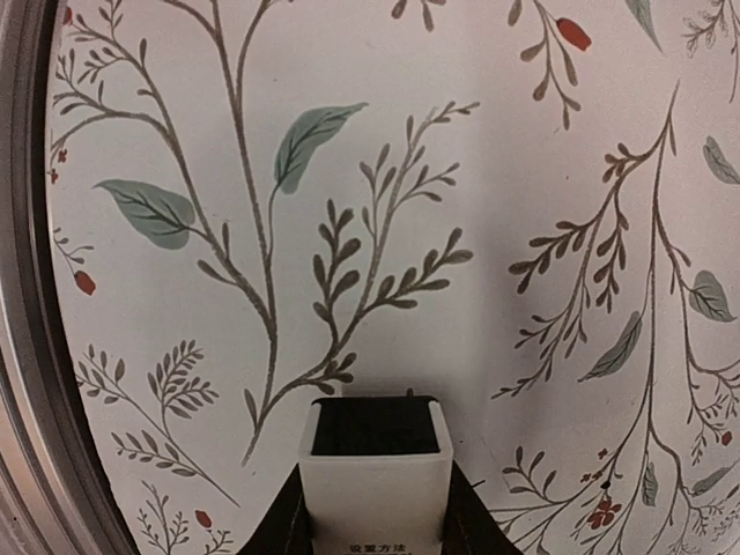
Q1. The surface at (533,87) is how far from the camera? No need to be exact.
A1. 88 mm

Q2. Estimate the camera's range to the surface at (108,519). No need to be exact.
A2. 118 mm

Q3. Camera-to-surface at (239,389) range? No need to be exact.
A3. 101 mm

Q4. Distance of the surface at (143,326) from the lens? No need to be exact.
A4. 97 mm

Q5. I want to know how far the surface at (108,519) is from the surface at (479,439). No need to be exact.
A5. 153 mm

